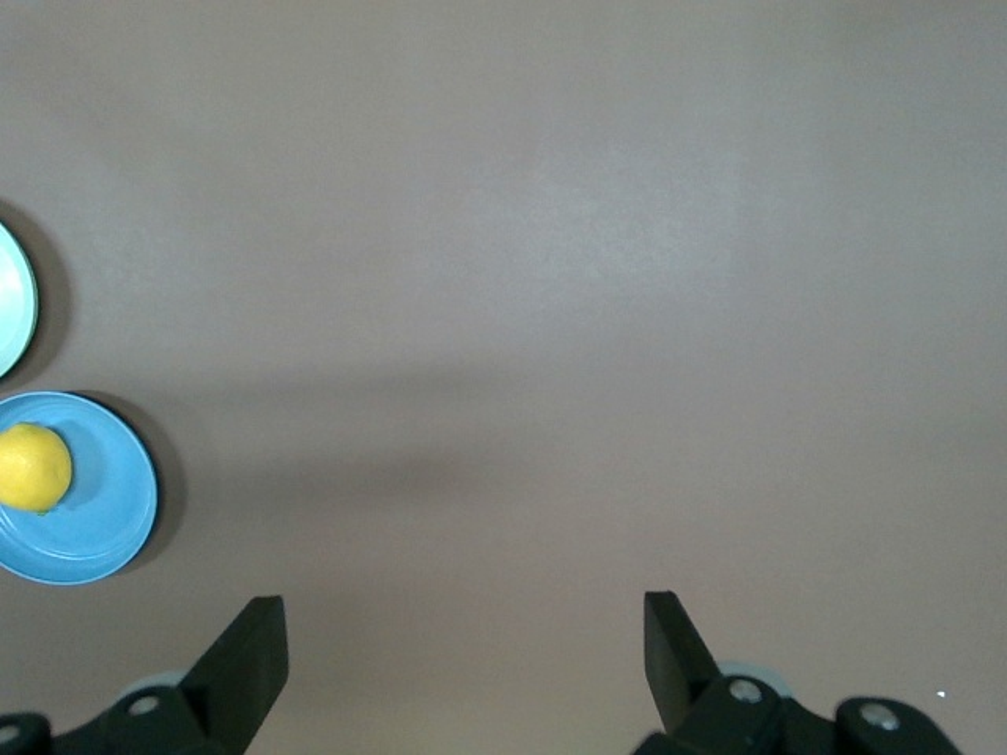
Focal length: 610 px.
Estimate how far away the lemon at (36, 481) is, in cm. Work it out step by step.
Real span ≈ 8.5 cm
Opposite edges: (36, 425), (36, 513)
Apparent span = 513 − 425 = 88 px
Distance from the camera = focal length × real span ÷ apparent span = 610 × 8.5 ÷ 88 = 58.9 cm
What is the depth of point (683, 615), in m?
0.135
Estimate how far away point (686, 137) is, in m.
0.566
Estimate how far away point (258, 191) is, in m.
0.574
